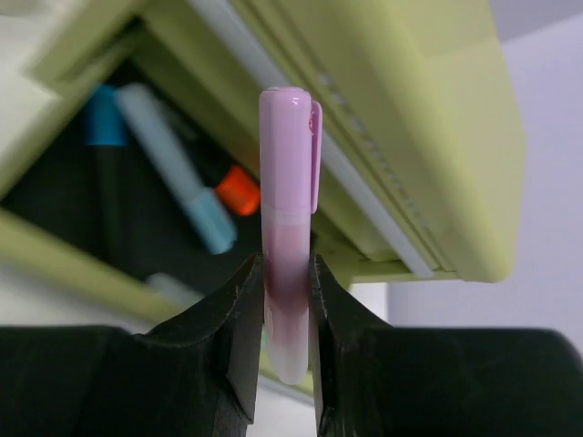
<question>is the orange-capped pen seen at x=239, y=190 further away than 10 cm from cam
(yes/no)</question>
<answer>yes</answer>
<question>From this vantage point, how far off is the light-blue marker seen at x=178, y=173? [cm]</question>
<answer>21.8 cm</answer>
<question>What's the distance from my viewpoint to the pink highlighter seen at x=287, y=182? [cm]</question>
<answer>11.9 cm</answer>
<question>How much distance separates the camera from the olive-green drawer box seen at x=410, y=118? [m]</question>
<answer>0.153 m</answer>
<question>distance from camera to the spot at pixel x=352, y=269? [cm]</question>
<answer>30.7 cm</answer>
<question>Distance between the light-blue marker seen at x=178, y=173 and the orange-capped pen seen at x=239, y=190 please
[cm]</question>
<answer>5.2 cm</answer>
